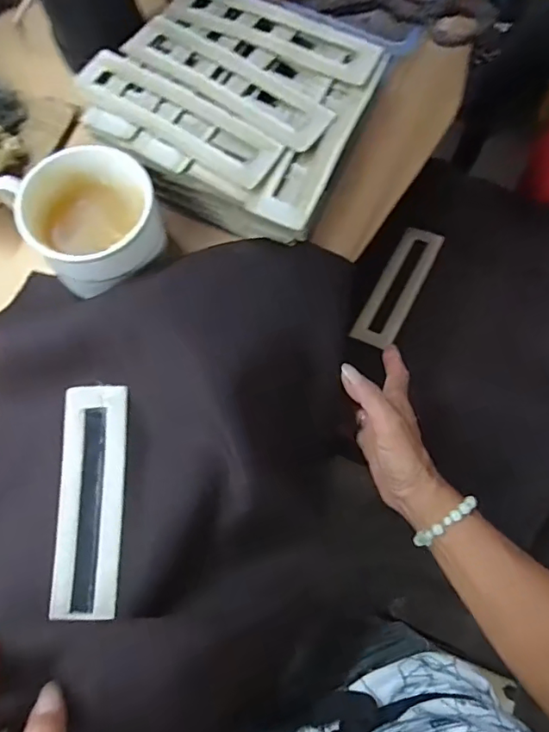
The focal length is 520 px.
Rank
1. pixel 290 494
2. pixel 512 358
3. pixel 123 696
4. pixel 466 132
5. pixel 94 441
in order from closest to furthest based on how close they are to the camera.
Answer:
pixel 123 696, pixel 94 441, pixel 290 494, pixel 512 358, pixel 466 132

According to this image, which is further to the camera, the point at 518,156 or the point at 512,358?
the point at 518,156

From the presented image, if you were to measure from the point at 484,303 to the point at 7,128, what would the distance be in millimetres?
447

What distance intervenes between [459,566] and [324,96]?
34.0 cm

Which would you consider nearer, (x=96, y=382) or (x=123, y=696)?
(x=123, y=696)

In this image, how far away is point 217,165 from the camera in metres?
0.356

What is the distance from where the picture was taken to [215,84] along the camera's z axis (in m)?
0.375

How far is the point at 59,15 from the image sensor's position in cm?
42.1

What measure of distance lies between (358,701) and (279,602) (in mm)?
88

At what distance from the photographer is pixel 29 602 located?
0.315 meters

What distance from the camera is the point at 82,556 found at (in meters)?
0.326

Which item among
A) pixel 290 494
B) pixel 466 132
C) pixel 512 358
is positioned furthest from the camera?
pixel 466 132

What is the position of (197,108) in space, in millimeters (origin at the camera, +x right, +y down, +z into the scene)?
(-52, -174, 370)

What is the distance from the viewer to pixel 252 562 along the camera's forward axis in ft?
1.206

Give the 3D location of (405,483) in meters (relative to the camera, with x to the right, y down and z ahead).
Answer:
(0.093, 0.084, 0.363)

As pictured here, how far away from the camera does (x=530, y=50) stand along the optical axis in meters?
0.646

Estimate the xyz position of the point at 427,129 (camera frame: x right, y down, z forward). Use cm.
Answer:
(14.8, -22.5, 51.4)

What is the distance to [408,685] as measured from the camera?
1.192ft

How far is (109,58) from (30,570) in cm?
35.3

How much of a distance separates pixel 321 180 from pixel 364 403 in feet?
0.507

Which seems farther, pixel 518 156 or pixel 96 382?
pixel 518 156

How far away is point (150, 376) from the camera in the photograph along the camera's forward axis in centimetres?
35.7

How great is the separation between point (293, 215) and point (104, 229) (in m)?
0.133
